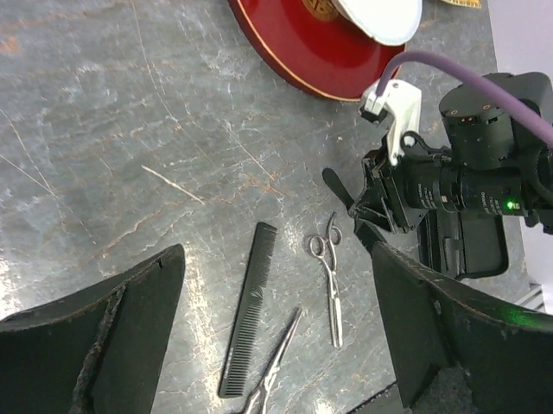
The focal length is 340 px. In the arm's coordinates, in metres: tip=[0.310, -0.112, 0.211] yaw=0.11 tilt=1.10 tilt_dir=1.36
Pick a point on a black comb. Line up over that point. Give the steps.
Black comb: pixel (238, 355)
Spot straight below the gripper: (166, 251)
Gap right in the picture ≈ 0.078 m
Gap up in the picture ≈ -0.108 m
Picture right, in the arm's axes = (cos(yaw), sin(yaw)) = (cos(0.11), sin(0.11)) = (0.994, 0.110)
Picture up, in the arm's axes = (-sin(yaw), cos(yaw)) = (-0.110, 0.994)
Move = gap right * picture right + gap up * picture up = 0.078 * (0.994, 0.110) + (-0.108) * (-0.110, 0.994) = (0.089, -0.099) m
Goal = tip + move = (0.310, -0.112) + (0.089, -0.099) = (0.399, -0.211) m
Length of the move = sqrt(0.089^2 + (-0.099)^2) = 0.133 m
Lined up to begin with (within 0.02 m)? 0.133 >= 0.02, so no
